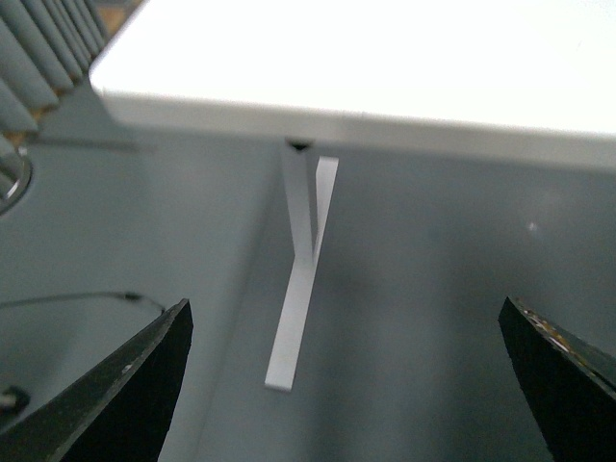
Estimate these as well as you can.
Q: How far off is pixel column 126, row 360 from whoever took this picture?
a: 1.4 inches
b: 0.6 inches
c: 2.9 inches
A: c
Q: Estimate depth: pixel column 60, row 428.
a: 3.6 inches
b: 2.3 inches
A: b
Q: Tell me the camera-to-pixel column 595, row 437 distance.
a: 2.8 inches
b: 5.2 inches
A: a
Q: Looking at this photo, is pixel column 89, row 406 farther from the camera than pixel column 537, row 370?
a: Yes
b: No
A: b
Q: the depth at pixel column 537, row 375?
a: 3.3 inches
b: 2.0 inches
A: a
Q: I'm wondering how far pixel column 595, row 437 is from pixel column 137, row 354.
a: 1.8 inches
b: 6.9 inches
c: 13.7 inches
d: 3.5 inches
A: d
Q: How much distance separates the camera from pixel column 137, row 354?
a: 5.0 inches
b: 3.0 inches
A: b
